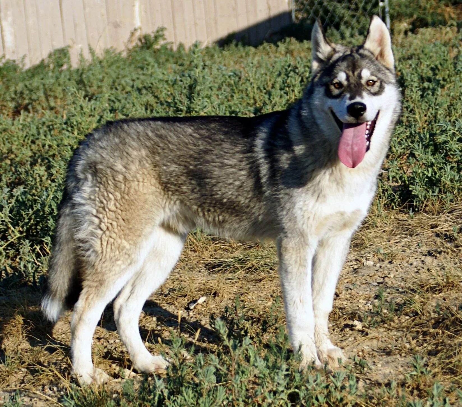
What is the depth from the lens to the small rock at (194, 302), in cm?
441.0
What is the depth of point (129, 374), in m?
3.580
